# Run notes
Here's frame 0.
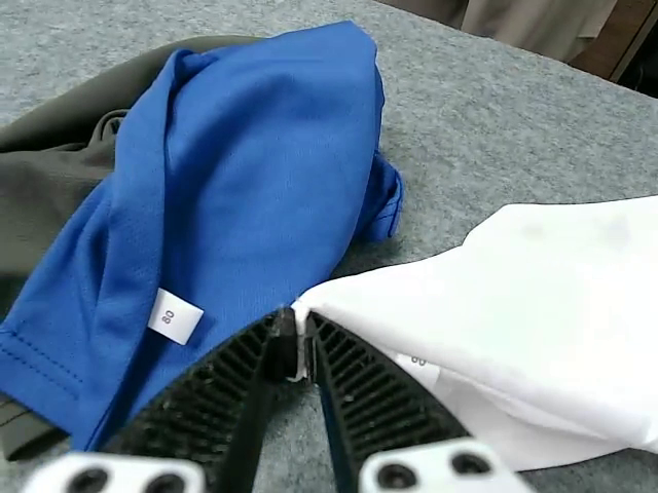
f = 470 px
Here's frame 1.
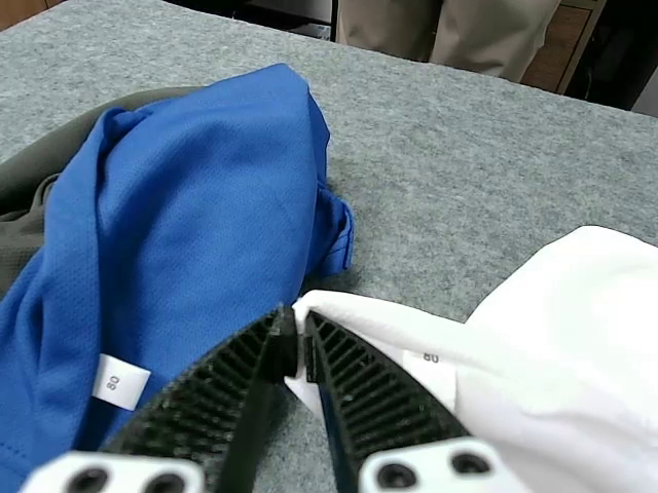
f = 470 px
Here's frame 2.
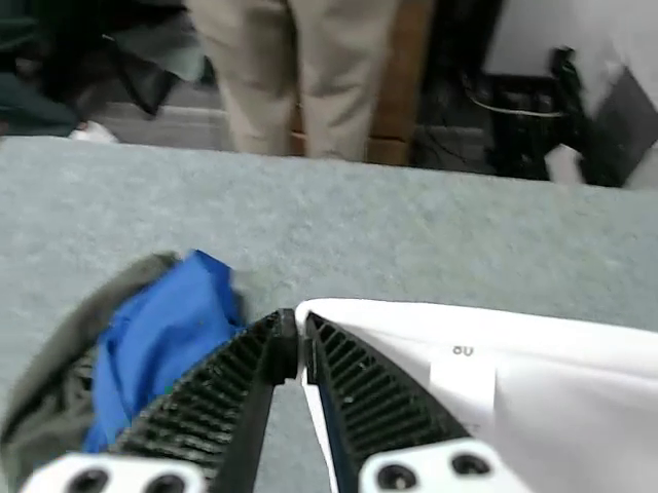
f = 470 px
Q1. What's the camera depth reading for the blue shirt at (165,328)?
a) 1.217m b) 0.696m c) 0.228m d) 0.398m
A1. d

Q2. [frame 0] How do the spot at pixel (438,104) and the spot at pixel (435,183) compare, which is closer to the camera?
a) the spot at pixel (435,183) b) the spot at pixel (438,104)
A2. a

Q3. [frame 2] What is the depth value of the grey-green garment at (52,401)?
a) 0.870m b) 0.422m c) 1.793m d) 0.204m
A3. b

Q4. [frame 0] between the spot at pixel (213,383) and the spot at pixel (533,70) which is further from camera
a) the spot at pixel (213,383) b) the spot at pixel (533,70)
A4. b

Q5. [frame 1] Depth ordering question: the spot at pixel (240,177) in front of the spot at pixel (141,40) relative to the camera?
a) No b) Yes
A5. b

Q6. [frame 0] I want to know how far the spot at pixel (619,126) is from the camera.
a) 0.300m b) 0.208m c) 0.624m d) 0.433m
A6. a

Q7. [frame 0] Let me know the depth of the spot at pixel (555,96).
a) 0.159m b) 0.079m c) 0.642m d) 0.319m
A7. d

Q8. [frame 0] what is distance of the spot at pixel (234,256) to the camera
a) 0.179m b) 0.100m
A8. a

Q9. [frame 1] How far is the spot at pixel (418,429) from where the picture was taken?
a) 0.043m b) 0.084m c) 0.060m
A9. b

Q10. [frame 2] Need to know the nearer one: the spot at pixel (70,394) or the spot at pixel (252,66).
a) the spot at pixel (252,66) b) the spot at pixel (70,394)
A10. b

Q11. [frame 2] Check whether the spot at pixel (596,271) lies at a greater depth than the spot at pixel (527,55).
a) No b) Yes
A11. a

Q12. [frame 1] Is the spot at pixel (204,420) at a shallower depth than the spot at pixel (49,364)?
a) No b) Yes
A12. b

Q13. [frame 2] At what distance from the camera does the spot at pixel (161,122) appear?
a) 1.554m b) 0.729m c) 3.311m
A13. a

